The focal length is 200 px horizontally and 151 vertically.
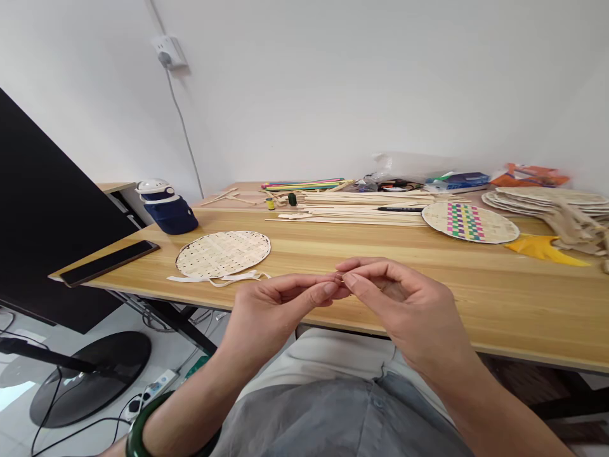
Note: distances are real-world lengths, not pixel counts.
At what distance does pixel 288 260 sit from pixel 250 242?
5.17 inches

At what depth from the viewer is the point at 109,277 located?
40.8cm

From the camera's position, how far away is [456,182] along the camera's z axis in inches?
25.38

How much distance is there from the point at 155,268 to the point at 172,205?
8.12 inches

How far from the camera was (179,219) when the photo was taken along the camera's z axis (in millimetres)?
526

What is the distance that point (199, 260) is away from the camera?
1.385ft

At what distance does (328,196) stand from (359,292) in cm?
50.3

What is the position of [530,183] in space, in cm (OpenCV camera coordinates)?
(68.5, -18.1, 61.3)

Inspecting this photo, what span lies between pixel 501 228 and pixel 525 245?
0.228 feet

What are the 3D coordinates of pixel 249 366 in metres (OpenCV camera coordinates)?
(-0.040, 0.135, 0.147)

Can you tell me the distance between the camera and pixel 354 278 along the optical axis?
17.5cm

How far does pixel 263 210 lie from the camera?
66.5cm

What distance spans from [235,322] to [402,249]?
35.7 cm

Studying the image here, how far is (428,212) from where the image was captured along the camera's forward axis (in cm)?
50.6

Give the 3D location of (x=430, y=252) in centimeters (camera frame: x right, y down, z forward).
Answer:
(24.6, 6.2, 39.1)

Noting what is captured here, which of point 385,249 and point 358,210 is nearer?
point 385,249

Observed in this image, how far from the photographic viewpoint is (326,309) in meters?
0.287

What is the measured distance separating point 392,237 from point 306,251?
7.63 inches

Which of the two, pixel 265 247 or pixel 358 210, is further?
pixel 358 210

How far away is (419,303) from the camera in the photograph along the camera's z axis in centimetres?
14.8
